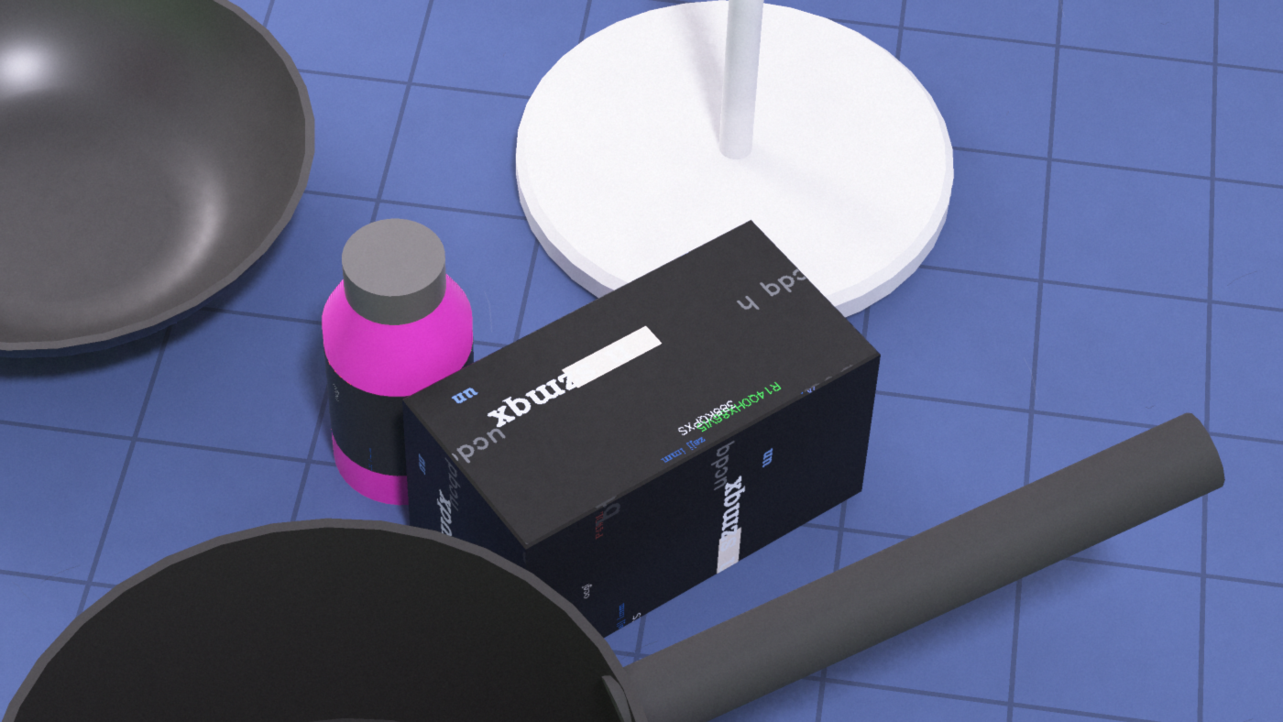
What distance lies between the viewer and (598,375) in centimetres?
86.0

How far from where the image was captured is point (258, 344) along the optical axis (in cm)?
95.3

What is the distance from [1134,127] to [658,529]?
0.268 m

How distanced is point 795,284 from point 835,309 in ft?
0.049

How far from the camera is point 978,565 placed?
30.37 inches

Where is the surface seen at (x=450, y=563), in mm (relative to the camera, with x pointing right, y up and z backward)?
(-51, -55, -795)

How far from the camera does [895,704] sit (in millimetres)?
873

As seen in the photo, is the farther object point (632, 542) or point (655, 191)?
point (655, 191)

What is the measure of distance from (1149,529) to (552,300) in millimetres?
207

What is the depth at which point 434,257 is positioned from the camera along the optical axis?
0.858 m

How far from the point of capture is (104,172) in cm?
99.4

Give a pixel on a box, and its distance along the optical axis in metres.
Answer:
[651,430], 0.848 metres

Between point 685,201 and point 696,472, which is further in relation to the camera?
point 685,201

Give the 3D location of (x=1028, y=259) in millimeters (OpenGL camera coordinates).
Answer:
(129, 34, -985)

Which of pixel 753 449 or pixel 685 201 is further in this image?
pixel 685 201

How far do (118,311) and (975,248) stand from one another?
283 mm

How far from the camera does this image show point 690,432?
848mm

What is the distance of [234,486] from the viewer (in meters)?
0.917
